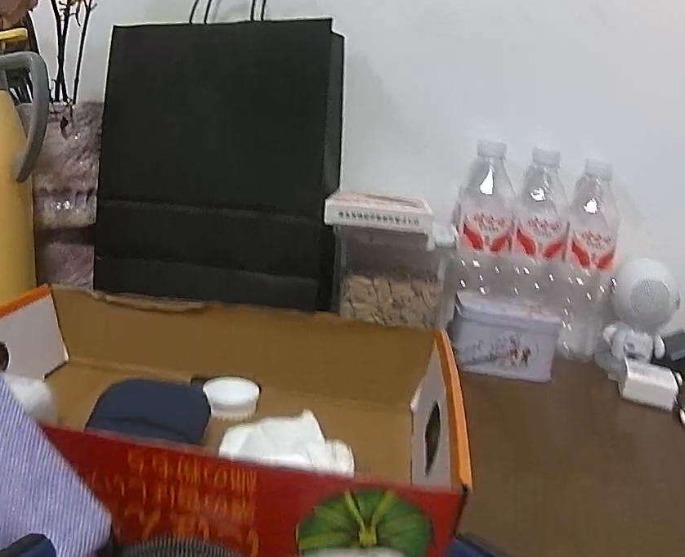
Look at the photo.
is the point at (x=329, y=65) nearer to camera compared to the point at (x=393, y=131)
Options: No | Yes
Answer:
Yes
What's the camera depth reading for the point at (x=426, y=181)?
Options: 27 inches | 15 inches
Answer:
27 inches
Please report the distance between the lens and the point at (x=107, y=441).
Options: 6 inches | 3 inches | 10 inches
Answer:
10 inches
How far is the point at (x=273, y=406) beyond the point at (x=471, y=499) as seen from the camera?
Options: 6 inches | 22 inches | 3 inches | 12 inches
Answer:
3 inches
Quick one: depth of the point at (x=73, y=370)?
Options: 30 inches | 19 inches
Answer:
19 inches
distance from the point at (x=426, y=181) to the point at (x=107, y=441)?
Options: 21 inches | 36 inches
Answer:
21 inches
